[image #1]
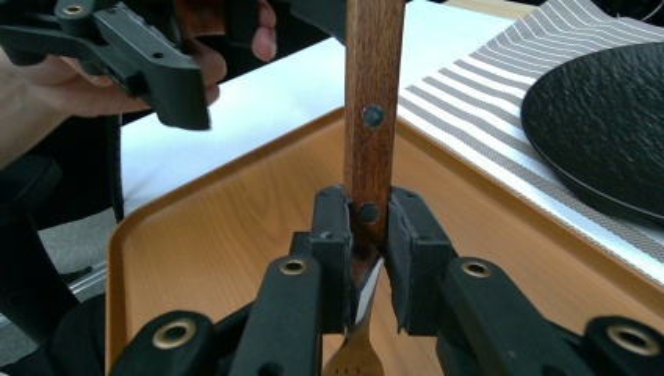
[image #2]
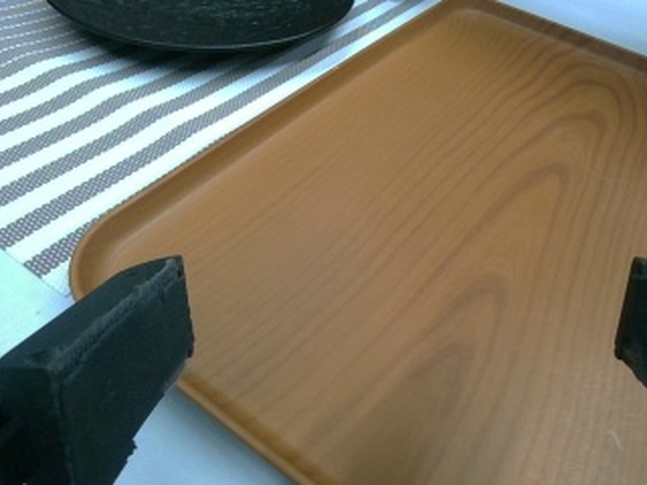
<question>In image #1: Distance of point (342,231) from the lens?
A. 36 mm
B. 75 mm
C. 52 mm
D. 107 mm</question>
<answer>B</answer>
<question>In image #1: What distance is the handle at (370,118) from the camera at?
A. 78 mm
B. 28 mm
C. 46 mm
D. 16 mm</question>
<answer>A</answer>
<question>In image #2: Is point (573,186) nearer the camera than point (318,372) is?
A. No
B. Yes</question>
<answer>A</answer>
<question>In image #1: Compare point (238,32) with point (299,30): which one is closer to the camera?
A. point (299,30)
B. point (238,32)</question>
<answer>B</answer>
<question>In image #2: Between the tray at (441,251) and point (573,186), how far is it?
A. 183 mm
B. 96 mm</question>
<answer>B</answer>
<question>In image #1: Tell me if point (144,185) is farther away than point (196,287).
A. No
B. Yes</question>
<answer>B</answer>
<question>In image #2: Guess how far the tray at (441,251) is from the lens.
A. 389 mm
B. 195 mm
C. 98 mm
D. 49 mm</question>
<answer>B</answer>
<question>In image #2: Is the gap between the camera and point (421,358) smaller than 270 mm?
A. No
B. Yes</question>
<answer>B</answer>
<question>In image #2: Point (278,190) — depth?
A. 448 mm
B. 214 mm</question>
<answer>B</answer>
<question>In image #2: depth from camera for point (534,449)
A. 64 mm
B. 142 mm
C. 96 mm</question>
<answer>B</answer>
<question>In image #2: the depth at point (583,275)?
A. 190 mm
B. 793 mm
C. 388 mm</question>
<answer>A</answer>
